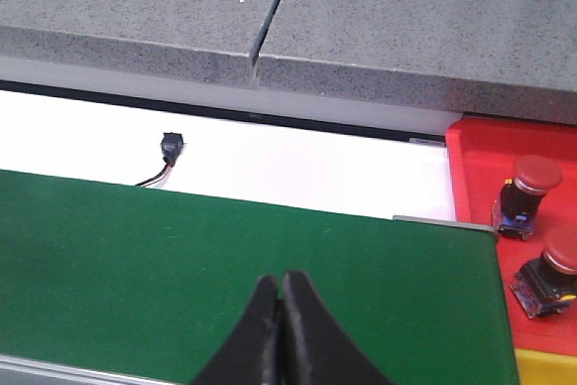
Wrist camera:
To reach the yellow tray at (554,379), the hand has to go right.
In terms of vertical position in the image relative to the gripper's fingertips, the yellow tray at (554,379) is further down.
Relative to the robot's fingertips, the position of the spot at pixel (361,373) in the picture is lower.
